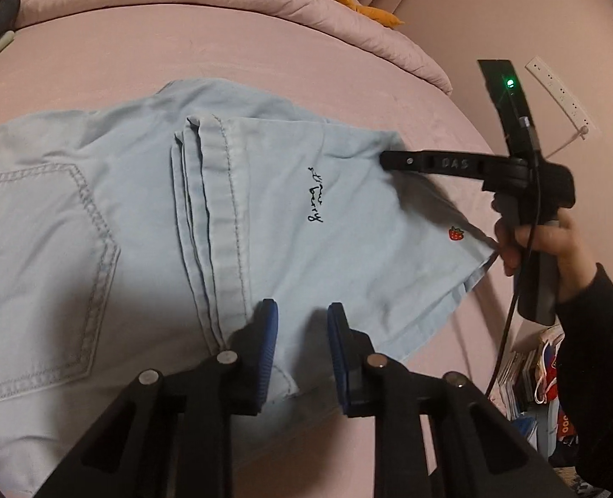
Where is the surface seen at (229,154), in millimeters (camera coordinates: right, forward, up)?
(-42, 133, 52)

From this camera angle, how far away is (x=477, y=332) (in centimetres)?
17.9

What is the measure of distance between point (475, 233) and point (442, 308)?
9.0cm

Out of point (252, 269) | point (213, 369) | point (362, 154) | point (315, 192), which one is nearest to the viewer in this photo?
point (213, 369)

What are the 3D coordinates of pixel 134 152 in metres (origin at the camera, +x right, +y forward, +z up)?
(-0.096, 0.115, 0.053)

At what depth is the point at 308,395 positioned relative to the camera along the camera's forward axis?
0.365 feet

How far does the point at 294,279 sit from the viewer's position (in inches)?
5.22

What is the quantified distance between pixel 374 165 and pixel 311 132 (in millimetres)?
64

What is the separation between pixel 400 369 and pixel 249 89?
199mm

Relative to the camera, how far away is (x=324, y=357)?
4.74 inches

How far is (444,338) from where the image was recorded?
16.0cm

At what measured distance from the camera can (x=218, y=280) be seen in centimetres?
10.9

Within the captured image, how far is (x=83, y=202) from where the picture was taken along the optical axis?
9.2cm

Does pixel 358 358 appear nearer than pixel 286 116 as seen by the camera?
Yes

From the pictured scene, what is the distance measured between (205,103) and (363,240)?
141 mm

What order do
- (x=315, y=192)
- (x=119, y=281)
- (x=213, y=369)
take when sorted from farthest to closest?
(x=315, y=192) > (x=119, y=281) > (x=213, y=369)

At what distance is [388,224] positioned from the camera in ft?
0.598

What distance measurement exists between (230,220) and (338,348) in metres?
0.077

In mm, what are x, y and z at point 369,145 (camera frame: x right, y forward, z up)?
(54, 208, 89)

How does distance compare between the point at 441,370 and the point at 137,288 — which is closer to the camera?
the point at 137,288

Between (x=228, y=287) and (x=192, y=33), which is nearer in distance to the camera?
(x=228, y=287)

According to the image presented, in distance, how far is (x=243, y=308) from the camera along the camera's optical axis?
10.9 cm

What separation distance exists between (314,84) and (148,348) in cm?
28.9
